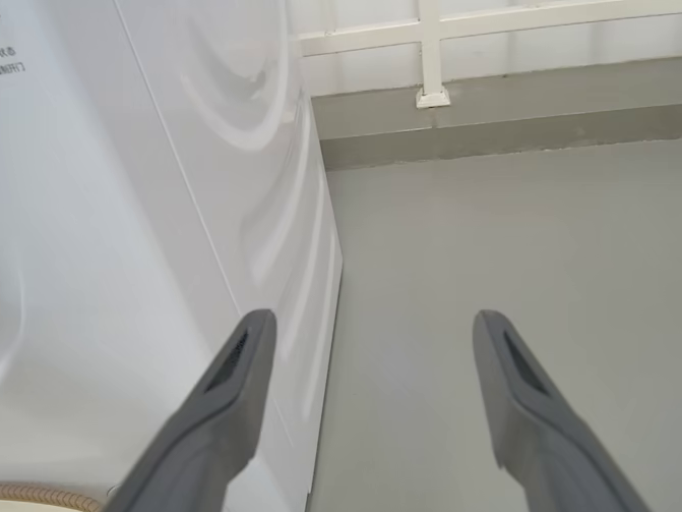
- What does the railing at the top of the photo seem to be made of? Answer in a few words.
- Painted metal
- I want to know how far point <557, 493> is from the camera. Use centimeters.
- 6.5 cm
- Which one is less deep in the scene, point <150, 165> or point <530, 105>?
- Point <150, 165>
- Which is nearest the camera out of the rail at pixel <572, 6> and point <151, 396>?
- Point <151, 396>
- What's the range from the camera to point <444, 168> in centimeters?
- 109.7 cm
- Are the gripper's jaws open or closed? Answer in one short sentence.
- The gripper's jaws are open.
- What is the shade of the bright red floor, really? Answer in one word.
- Grey
